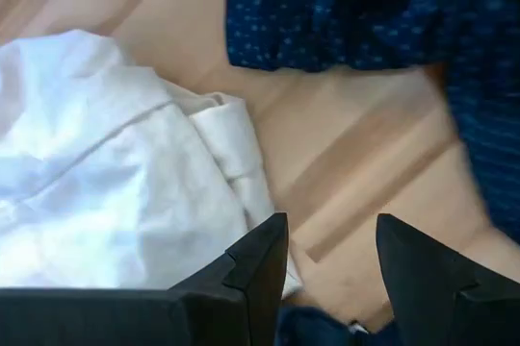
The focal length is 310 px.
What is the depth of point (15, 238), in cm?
27.1
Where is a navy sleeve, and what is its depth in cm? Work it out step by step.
Pixel: (308, 35)
Opposite edges: (226, 36), (456, 36)
Size in the image = 456 - 226 = 230 px
Physical size: about 21.0 cm
Depth = focal length * physical size / size in the image = 310 * 21.0 / 230 = 28.3 cm
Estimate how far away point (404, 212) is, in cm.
33.2
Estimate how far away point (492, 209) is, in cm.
32.7
